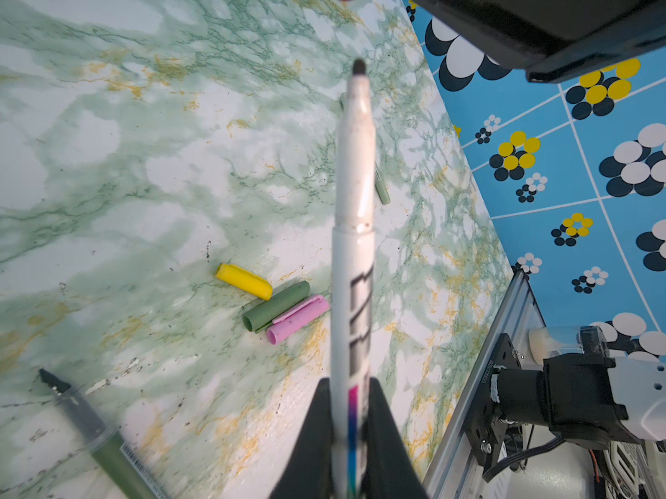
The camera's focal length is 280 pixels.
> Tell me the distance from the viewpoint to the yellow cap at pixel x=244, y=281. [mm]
207 mm.
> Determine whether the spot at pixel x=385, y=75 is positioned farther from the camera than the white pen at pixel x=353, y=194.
Yes.
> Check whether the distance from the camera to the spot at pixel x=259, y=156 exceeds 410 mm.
No.
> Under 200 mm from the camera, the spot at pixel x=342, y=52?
No.
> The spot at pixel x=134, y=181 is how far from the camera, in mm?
186 mm.
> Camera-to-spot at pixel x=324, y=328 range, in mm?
255 mm.
